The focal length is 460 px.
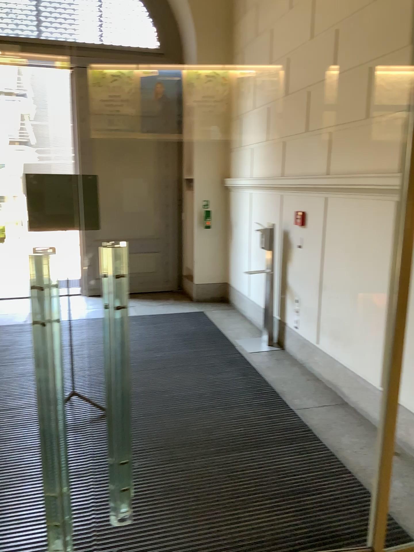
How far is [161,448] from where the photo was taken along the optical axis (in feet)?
10.1

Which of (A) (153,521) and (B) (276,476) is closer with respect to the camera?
(A) (153,521)

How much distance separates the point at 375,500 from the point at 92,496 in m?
1.55

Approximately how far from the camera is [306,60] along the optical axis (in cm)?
407

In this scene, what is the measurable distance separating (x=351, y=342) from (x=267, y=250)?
1633 mm

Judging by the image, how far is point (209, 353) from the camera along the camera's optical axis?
4.79 m

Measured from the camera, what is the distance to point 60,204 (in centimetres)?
327

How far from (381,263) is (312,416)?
1.28 meters

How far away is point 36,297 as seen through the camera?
5.14 feet

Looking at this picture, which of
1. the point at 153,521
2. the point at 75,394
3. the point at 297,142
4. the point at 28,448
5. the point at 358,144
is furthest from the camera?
the point at 297,142

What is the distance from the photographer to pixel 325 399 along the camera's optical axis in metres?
3.78

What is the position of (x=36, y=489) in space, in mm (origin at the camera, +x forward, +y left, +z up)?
(2693, 996, -1290)

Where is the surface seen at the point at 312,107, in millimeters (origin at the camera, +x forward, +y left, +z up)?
(3967, -921, 1403)

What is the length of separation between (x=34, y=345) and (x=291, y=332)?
3341 mm

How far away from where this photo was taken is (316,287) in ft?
13.3

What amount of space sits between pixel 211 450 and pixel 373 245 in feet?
5.93

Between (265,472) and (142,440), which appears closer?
(265,472)

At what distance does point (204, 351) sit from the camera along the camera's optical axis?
485cm

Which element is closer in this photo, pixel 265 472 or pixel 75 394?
pixel 265 472

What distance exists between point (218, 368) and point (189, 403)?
0.75 metres

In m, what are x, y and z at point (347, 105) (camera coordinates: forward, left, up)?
(3.49, -1.07, 1.25)

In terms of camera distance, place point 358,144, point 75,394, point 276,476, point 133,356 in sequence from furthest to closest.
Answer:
point 133,356 > point 75,394 > point 358,144 > point 276,476

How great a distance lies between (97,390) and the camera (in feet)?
12.7
